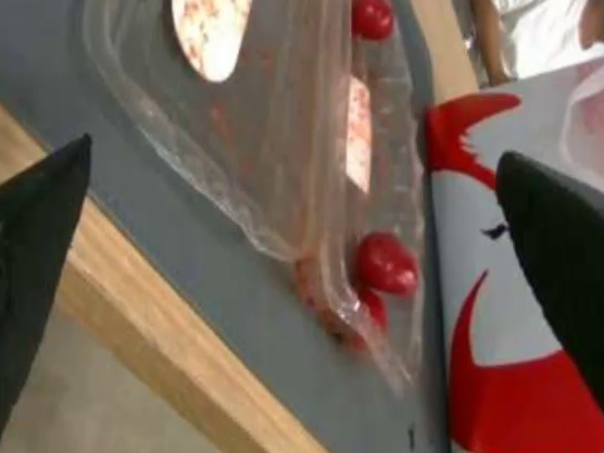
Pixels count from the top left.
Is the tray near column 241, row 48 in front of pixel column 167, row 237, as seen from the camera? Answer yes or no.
No.
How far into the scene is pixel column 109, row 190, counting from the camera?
15.0 cm.
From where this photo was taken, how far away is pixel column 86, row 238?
14.1 cm.
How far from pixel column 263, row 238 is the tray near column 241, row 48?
6.5 cm.
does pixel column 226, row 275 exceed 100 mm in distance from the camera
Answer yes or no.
Yes.
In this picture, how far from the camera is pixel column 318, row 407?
24.5 cm.
